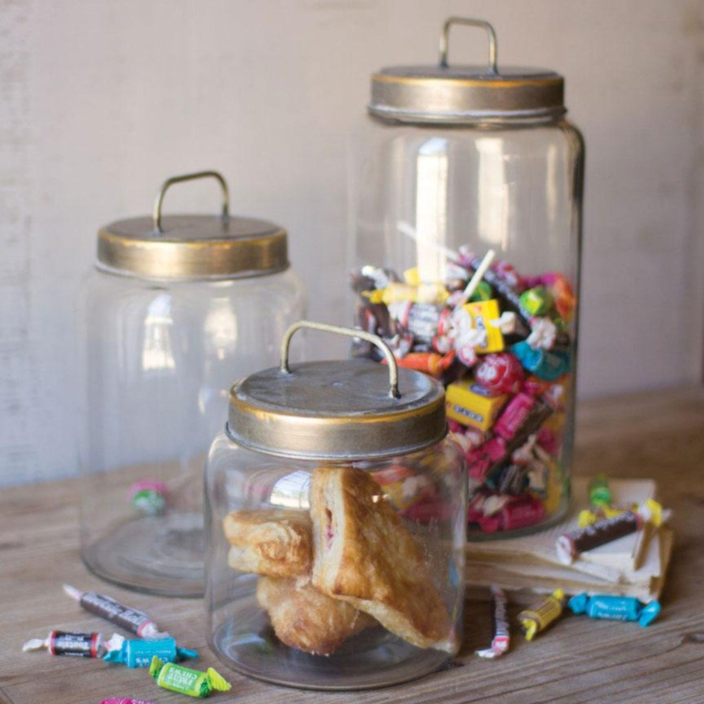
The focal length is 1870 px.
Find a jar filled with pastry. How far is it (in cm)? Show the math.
Pixel: (335, 524)
Endpoints: (332, 687), (335, 326)
Apparent size = √((335 - 332)² + (687 - 326)²) = 361 px
Real size ≈ 23.4 cm
Depth = focal length × real size / apparent size = 1870 × 23.4 / 361 = 121.2 cm
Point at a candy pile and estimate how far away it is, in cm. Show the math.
Pixel: (487, 372)
Endpoints: (446, 267), (554, 514)
Apparent size = √((554 - 446)² + (514 - 267)²) = 270 px
Real size ≈ 20.1 cm
Depth = focal length × real size / apparent size = 1870 × 20.1 / 270 = 139.2 cm
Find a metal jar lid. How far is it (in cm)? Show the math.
Pixel: (337, 407)
Endpoints: (229, 407), (443, 407)
Apparent size = 443 - 229 = 214 px
Real size ≈ 13.7 cm
Depth = focal length × real size / apparent size = 1870 × 13.7 / 214 = 119.7 cm
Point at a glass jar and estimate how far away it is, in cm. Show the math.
Pixel: (478, 264)
Endpoints: (446, 21), (520, 531)
Apparent size = √((520 - 446)² + (531 - 21)²) = 515 px
Real size ≈ 39.2 cm
Depth = focal length × real size / apparent size = 1870 × 39.2 / 515 = 142.3 cm
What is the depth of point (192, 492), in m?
1.51
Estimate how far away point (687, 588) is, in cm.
136.4
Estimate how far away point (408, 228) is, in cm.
147.6
